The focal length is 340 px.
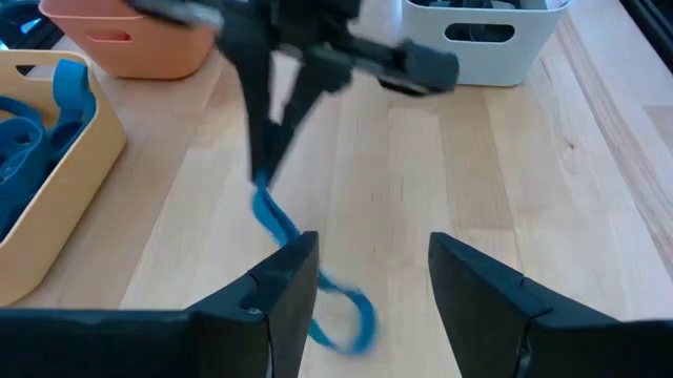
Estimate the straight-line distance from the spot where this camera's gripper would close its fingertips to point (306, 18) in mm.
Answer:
125

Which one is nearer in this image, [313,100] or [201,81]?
[313,100]

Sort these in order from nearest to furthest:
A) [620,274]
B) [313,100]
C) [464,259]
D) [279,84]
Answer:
[464,259]
[313,100]
[620,274]
[279,84]

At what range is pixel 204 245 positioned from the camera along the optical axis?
26.0cm

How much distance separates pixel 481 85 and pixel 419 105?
70 mm

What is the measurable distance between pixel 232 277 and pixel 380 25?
340 mm

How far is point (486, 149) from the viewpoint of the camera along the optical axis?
29.7 cm

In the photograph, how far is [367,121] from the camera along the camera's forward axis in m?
0.324

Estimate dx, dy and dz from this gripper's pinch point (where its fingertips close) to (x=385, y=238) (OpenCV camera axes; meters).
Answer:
(0.024, 0.016, 0.146)

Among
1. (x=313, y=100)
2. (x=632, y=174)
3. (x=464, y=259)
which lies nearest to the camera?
(x=464, y=259)

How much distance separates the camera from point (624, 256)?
23.7 cm

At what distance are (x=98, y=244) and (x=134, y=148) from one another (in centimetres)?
10.0

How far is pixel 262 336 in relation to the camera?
0.059m

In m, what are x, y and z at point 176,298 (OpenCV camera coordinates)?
(-0.115, 0.075, 0.238)

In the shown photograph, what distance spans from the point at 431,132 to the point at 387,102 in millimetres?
57

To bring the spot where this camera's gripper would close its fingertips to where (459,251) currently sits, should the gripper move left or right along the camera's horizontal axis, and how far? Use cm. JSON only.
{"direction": "right", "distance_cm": 2.2}

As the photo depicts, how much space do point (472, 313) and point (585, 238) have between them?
0.224 meters

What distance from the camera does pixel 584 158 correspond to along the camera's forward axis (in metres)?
0.286

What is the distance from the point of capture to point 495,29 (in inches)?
11.61

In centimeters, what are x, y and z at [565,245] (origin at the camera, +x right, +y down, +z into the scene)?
(16.3, 3.8, 24.4)

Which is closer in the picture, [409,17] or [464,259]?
[464,259]

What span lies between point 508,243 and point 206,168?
25.4cm

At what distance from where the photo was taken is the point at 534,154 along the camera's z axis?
0.290 metres

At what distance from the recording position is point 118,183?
29.9 centimetres

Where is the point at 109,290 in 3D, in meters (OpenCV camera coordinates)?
(-0.166, 0.071, 0.244)

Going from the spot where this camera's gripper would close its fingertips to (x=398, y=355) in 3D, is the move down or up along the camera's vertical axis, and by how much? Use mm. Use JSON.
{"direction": "down", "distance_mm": 82}

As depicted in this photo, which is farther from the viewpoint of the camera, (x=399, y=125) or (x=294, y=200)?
(x=399, y=125)
